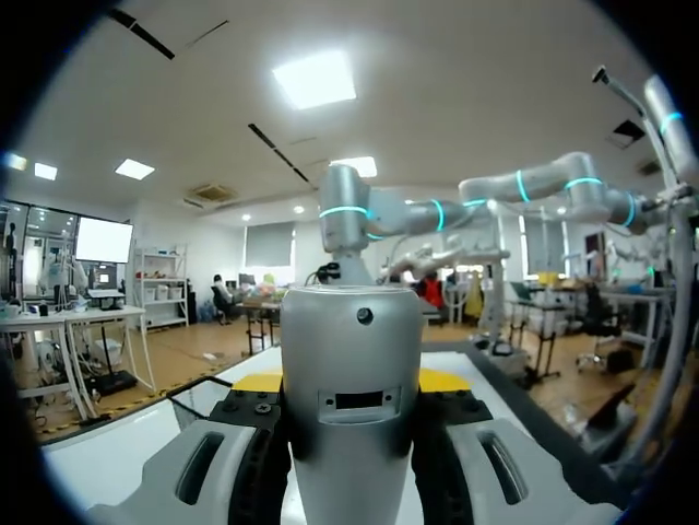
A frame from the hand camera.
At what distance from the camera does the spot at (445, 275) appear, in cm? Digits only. 519
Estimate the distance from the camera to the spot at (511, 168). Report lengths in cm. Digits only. 276
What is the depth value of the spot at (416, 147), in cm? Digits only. 261
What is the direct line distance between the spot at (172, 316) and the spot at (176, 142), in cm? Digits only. 354
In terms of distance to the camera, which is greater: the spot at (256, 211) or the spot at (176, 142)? spot at (256, 211)
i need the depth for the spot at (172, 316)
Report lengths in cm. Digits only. 369
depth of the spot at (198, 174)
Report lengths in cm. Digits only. 278
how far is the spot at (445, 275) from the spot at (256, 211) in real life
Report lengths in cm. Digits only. 453
